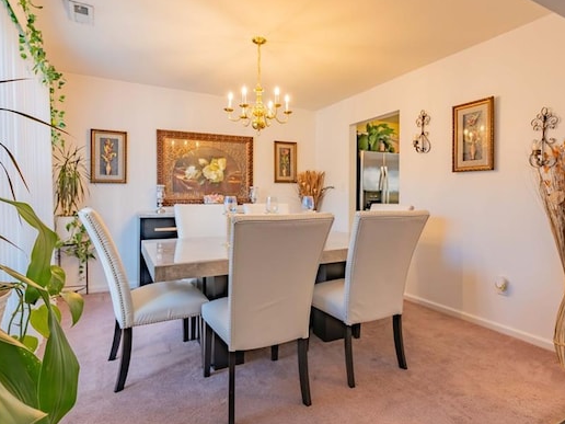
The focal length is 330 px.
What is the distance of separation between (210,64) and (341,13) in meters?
1.47

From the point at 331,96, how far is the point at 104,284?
11.8 feet

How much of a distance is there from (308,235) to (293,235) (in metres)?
0.08

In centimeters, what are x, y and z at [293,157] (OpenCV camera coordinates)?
(17, -81, 490)

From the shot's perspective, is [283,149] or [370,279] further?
[283,149]

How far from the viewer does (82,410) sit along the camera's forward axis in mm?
1683

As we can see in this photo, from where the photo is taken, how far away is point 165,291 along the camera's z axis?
6.93 ft

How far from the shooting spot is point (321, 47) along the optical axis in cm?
287

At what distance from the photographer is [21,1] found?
2.04m

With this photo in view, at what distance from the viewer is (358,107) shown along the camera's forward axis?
419cm

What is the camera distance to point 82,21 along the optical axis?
247 cm

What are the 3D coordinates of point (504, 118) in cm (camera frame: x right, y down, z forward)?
(179, -75, 264)

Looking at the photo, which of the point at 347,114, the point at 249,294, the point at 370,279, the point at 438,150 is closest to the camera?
the point at 249,294

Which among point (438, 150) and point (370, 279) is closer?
point (370, 279)

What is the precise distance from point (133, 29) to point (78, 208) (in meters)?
2.06

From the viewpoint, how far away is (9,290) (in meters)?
1.17

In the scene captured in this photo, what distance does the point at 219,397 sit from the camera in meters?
1.79

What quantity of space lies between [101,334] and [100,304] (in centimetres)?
88

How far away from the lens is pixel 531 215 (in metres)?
2.47

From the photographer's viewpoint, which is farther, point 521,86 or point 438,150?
point 438,150

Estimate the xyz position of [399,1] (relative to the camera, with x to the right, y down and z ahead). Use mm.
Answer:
(777, -1400, 2188)

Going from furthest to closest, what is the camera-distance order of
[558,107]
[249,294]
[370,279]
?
1. [558,107]
2. [370,279]
3. [249,294]

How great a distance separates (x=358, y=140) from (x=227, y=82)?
6.43 feet
